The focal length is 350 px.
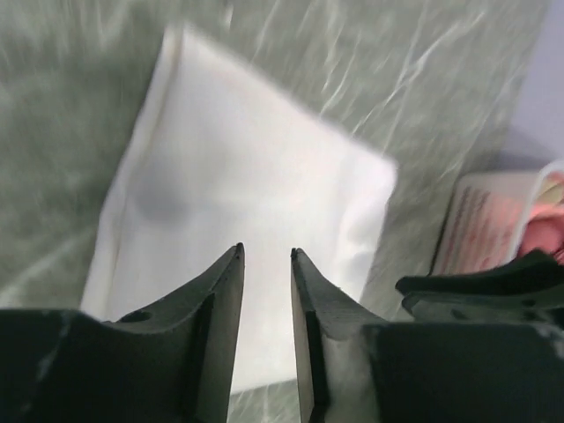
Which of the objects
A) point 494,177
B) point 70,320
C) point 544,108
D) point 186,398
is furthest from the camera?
point 544,108

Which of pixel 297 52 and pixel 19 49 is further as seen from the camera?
pixel 297 52

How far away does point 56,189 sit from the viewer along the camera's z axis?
16.3cm

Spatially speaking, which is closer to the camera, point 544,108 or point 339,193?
point 339,193

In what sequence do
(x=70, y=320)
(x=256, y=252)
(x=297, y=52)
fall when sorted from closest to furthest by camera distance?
(x=70, y=320) → (x=297, y=52) → (x=256, y=252)

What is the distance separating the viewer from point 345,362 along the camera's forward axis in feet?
0.145

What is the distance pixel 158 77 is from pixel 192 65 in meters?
0.021

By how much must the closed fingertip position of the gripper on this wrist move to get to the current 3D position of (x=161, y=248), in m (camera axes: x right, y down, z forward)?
(-0.067, 0.003, 0.062)

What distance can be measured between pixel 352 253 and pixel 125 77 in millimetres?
252

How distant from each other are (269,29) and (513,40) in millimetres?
465

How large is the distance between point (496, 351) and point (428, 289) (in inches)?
10.53

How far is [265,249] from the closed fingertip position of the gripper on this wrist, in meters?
0.125

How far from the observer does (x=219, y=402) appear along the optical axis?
0.314 ft

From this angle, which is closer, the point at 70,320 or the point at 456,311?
the point at 70,320

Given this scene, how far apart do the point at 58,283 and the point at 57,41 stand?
0.116m

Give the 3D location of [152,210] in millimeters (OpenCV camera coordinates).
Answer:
(-74, -2, 200)

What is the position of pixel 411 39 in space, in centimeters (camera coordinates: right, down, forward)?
(12.3, -16.4, 32.1)

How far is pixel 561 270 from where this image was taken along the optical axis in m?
0.260

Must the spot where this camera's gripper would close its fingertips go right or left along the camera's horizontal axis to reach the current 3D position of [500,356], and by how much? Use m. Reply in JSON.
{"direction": "right", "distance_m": 0.026}

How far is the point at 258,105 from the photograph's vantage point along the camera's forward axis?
22.6 centimetres

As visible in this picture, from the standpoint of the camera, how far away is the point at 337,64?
264mm

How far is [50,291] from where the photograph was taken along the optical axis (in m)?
0.176

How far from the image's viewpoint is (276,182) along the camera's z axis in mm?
260

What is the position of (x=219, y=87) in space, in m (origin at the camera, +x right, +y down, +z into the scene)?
(-0.036, -0.075, 0.204)

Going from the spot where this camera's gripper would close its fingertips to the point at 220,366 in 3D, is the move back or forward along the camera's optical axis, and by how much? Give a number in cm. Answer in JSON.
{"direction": "back", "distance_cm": 5.4}

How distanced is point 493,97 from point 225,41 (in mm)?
477

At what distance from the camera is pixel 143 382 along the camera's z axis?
5.2cm
